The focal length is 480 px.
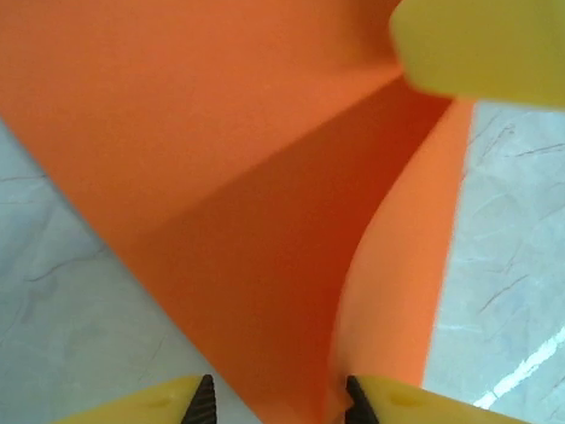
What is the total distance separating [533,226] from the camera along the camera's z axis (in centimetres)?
13.4

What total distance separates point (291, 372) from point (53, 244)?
0.059m

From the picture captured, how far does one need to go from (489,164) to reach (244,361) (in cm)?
8.1

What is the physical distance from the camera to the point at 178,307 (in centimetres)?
10.1

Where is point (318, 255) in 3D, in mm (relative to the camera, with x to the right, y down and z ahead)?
(8, 10, 110)

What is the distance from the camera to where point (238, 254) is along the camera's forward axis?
0.104m

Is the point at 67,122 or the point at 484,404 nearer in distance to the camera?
the point at 67,122

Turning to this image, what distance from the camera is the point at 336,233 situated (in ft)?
0.363

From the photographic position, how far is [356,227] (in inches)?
4.41

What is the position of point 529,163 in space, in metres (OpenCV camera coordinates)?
(0.068, -0.013, 0.131)

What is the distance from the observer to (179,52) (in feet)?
0.317

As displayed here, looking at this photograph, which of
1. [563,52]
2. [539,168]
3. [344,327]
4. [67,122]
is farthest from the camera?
[539,168]

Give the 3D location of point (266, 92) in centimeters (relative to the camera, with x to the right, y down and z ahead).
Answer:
(-0.4, -2.6, 10.2)

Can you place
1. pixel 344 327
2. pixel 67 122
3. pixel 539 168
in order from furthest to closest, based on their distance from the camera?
pixel 539 168, pixel 344 327, pixel 67 122

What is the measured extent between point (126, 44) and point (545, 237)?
4.76 inches

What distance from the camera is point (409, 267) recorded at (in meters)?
0.118

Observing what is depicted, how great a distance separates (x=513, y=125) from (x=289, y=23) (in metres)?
0.068

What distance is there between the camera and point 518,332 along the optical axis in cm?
13.5

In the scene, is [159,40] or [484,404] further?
[484,404]

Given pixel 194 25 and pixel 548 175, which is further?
pixel 548 175

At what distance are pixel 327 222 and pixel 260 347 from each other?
32 mm

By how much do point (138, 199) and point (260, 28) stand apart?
4.4 centimetres

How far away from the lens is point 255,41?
0.101 metres
